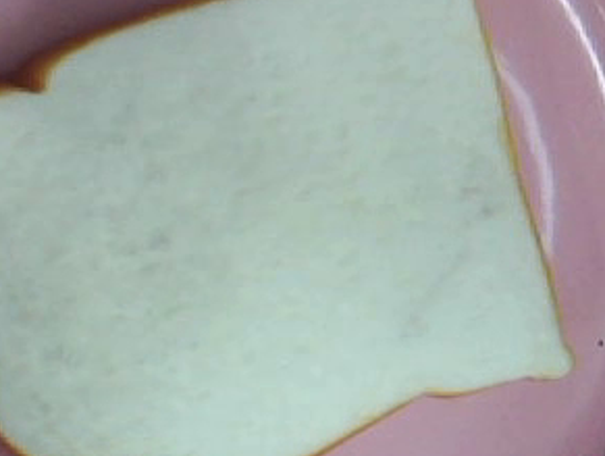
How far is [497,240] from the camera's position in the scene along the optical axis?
0.23 m

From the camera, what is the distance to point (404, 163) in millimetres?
219

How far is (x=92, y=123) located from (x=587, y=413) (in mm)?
143

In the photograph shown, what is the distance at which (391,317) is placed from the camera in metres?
0.22

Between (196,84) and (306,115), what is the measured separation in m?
0.02

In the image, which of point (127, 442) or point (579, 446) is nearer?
point (127, 442)

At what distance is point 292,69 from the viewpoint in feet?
0.69

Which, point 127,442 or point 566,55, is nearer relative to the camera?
point 127,442

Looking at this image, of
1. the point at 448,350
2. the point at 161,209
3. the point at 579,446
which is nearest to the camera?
the point at 161,209

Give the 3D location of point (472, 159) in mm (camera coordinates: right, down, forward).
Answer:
(37, -15, 225)

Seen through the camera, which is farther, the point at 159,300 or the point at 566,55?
the point at 566,55

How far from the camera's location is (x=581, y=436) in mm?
260

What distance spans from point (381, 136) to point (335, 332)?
0.140 ft

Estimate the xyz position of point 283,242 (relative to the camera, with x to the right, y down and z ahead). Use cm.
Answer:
(-0.4, 0.3, 21.3)

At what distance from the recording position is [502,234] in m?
0.23

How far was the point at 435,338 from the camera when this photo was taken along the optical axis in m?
0.23

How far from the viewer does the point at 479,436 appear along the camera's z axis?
260 millimetres

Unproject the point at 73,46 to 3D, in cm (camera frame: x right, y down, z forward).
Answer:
(-4.6, -3.7, 20.5)

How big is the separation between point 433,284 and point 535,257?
1.07 inches

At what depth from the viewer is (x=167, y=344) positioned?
21.1 cm

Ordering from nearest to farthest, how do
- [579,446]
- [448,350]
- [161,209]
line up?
[161,209], [448,350], [579,446]

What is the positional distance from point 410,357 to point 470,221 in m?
0.03
